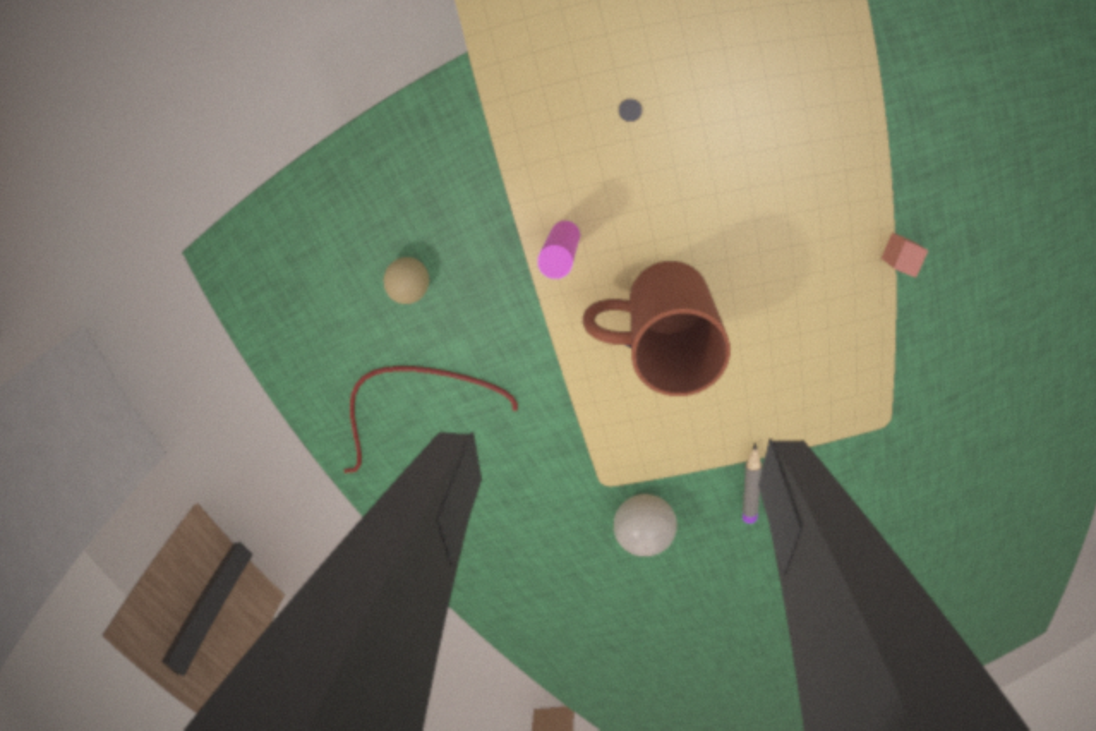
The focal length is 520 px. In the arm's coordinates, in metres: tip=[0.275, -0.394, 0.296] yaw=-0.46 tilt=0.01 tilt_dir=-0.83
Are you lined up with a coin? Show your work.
Coin: at (630, 110)
Where the gripper would land: (622, 183)
Offset right in the picture ≈ 0.006 m
Offset up in the picture ≈ 0.059 m
Picture right, in the arm's axes = (cos(yaw), sin(yaw)) = (cos(-0.46), sin(-0.46)) = (0.896, -0.444)
Picture up, in the arm's axes = (-sin(yaw), cos(yaw)) = (0.444, 0.896)
Move = offset right × picture right + offset up × picture up = 0.006 × (0.896, -0.444) + 0.059 × (0.444, 0.896) = (0.032, 0.050) m
New position = tip + move = (0.275, -0.394) + (0.032, 0.050) = (0.307, -0.344) m
Distance to move = √(0.032² + 0.050²) = 0.059 m
Lined up (within 0.02 m)? 0.059 ≥ 0.02, so no
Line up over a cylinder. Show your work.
Cylinder: at (560, 249)
Where the gripper would land: (622, 183)
Offset right in the picture ≈ -0.041 m
Offset up in the picture ≈ -0.034 m
Picture right, in the arm's axes = (cos(yaw), sin(yaw)) = (cos(-0.46), sin(-0.46)) = (0.896, -0.444)
Picture up, in the arm's axes = (-sin(yaw), cos(yaw)) = (0.444, 0.896)
Move = offset right × picture right + offset up × picture up = -0.041 × (0.896, -0.444) + (-0.034) × (0.444, 0.896) = (-0.052, -0.012) m
New position = tip + move = (0.275, -0.394) + (-0.052, -0.012) = (0.223, -0.406) m
Distance to move = √((-0.052)² + (-0.012)²) = 0.053 m
Already lined up (within 0.02 m)? 0.053 ≥ 0.02, so no
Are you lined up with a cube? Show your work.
Cube: at (904, 254)
Where the gripper would land: (622, 183)
Offset right in the picture ≈ 0.242 m
Offset up in the picture ≈ -0.041 m
Picture right, in the arm's axes = (cos(yaw), sin(yaw)) = (cos(-0.46), sin(-0.46)) = (0.896, -0.444)
Picture up, in the arm's axes = (-sin(yaw), cos(yaw)) = (0.444, 0.896)
Move = offset right × picture right + offset up × picture up = 0.242 × (0.896, -0.444) + (-0.041) × (0.444, 0.896) = (0.199, -0.144) m
New position = tip + move = (0.275, -0.394) + (0.199, -0.144) = (0.474, -0.538) m
Distance to move = √(0.199² + (-0.144)²) = 0.246 m
Lined up (within 0.02 m)? 0.246 ≥ 0.02, so no
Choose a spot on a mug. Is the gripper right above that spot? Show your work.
Mug: at (673, 340)
Where the gripper would land: (622, 183)
Offset right in the picture ≈ 0.046 m
Offset up in the picture ≈ -0.130 m
Picture right, in the arm's axes = (cos(yaw), sin(yaw)) = (cos(-0.46), sin(-0.46)) = (0.896, -0.444)
Picture up, in the arm's axes = (-sin(yaw), cos(yaw)) = (0.444, 0.896)
Move = offset right × picture right + offset up × picture up = 0.046 × (0.896, -0.444) + (-0.130) × (0.444, 0.896) = (-0.017, -0.137) m
New position = tip + move = (0.275, -0.394) + (-0.017, -0.137) = (0.258, -0.531) m
Distance to move = √((-0.017)² + (-0.137)²) = 0.138 m
Lined up (within 0.02 m)? 0.138 ≥ 0.02, so no
